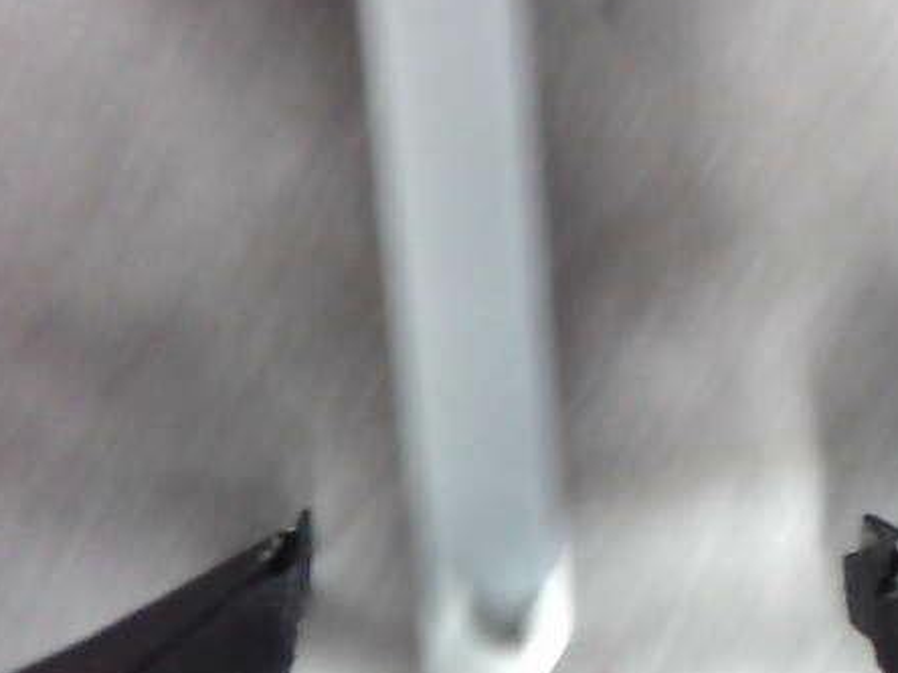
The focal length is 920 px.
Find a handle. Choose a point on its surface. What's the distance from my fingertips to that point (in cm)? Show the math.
Where the fingertips would meet: at (585, 550), depth ≈ 13.3 cm
Handle: at (460, 283), depth ≈ 13.6 cm
Ahead = object depth - fingertip depth = 13.6 - 13.3 = 0.3 cm
Right of the fingertips ≈ -1.9 cm
Down from the fingertips ≈ -3.9 cm
Straight-line distance = √(ahead² + right² + down²) = √(0.3² + (-1.9)² + (-3.9)²) = 4.3 cm
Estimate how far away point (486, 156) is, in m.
0.136
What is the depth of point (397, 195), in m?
0.135
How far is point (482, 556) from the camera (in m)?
0.137
